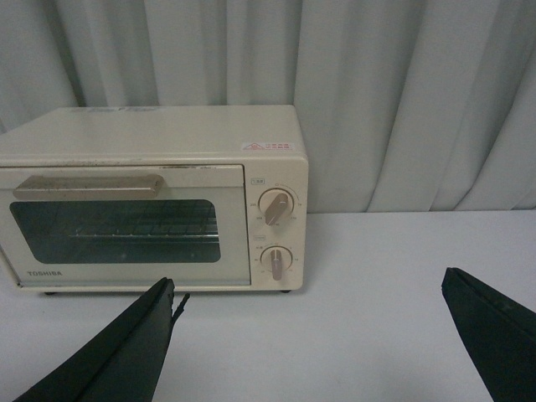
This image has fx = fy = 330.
left or right from the gripper to the handle near (38, 188): Left
the handle near (38, 188) forward distance from tips along the approach axis: 19.7 centimetres
